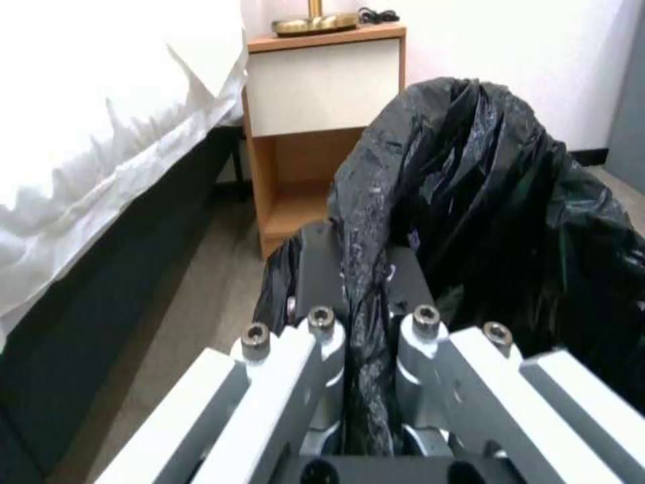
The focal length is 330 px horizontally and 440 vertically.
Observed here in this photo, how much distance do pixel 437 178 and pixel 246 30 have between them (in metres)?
1.083

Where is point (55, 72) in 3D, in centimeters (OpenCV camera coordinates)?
(-25.6, -12.2, 31.4)

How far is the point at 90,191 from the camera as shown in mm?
366

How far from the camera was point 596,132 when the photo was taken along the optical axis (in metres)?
1.165

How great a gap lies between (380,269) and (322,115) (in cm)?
71.9

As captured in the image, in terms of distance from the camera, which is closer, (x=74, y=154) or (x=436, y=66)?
(x=74, y=154)

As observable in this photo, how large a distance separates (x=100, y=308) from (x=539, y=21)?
1.305 meters

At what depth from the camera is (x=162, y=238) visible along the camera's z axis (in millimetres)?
574

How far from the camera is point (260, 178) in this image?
89.5 centimetres

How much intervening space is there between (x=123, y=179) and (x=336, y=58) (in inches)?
19.93

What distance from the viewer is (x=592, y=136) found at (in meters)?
1.172

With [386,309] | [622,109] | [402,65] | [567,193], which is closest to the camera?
[386,309]

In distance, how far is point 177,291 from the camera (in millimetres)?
877

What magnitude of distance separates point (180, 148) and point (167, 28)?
135mm

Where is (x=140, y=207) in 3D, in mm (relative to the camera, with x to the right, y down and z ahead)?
(-281, -40, 510)

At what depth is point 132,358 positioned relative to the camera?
0.717 metres

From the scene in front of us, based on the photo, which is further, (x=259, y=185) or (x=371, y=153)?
(x=259, y=185)

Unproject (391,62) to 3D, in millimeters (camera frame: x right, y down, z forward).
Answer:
(160, -306, 744)

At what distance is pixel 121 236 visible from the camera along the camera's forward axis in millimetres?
465

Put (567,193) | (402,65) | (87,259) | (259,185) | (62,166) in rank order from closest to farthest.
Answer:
(567,193) < (62,166) < (87,259) < (402,65) < (259,185)

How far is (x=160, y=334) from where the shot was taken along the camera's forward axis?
2.511 feet

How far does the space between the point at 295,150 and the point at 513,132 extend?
39.86 inches

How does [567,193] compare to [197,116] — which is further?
[197,116]
